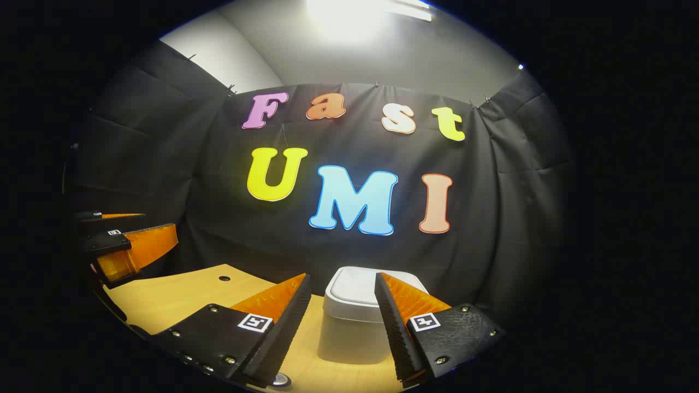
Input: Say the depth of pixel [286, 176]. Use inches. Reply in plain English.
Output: 28.8 inches.
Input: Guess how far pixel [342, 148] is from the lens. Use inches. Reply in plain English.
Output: Roughly 29.2 inches from the viewpoint.
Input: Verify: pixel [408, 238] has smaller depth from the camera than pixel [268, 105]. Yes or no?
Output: yes
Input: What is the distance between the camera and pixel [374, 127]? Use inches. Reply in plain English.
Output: Roughly 29.6 inches from the viewpoint.
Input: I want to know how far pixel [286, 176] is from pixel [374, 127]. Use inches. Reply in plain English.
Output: Close to 18.9 inches.
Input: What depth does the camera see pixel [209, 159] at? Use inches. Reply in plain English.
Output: The depth is 29.3 inches.
